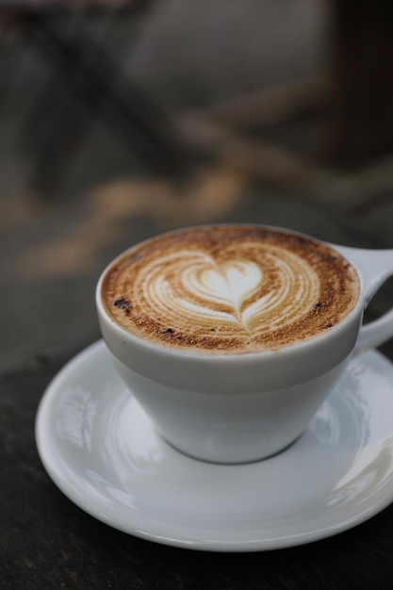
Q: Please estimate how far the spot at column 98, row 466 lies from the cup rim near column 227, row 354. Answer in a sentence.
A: Measured in 3D, the distance from the spot at column 98, row 466 to the cup rim near column 227, row 354 is 7.5 centimeters.
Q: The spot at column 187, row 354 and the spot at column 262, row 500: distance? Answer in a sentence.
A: Taking depth into account, the spot at column 187, row 354 and the spot at column 262, row 500 are 6.2 centimeters apart.
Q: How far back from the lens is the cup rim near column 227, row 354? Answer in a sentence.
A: The distance from the camera to the cup rim near column 227, row 354 is 41.2 centimeters.
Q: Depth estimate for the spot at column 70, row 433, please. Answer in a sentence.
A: The range from the camera to the spot at column 70, row 433 is 46.4 centimeters.
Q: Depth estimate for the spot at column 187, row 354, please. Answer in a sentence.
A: From where the picture was taken, the spot at column 187, row 354 is about 41.3 centimeters away.
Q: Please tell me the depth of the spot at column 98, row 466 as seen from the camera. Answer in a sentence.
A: The estimated depth of the spot at column 98, row 466 from the camera is 44.7 centimeters.
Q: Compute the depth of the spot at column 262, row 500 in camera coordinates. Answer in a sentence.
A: The spot at column 262, row 500 is at a depth of 42.4 centimeters.
